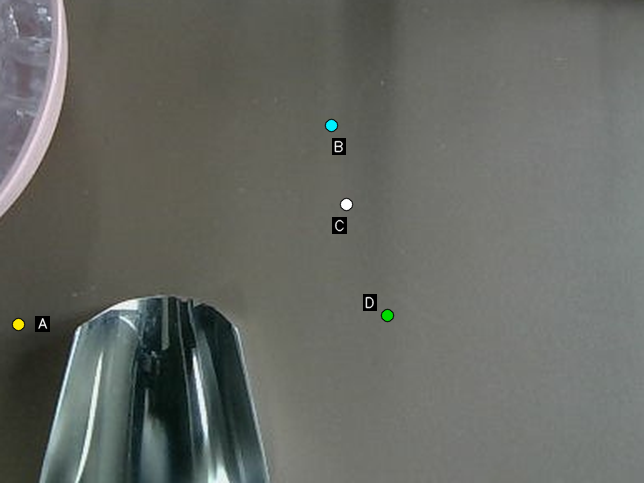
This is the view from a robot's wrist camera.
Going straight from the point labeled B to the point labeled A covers 17.0cm.
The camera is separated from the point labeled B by 36.0cm.
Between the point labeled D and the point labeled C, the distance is 5.5cm.
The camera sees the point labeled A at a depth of 34.8cm.
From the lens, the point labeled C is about 35.9cm away.
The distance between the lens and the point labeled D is 35.9cm.
